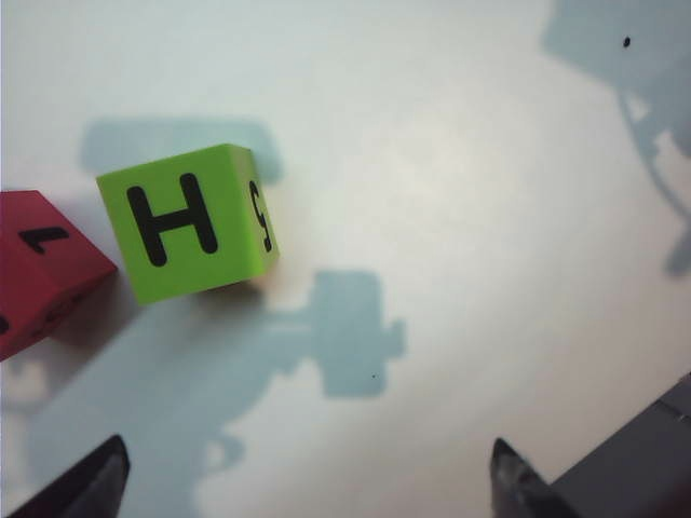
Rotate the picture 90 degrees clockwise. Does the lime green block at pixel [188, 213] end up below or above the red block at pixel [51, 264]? below
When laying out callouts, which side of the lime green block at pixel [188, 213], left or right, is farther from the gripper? left
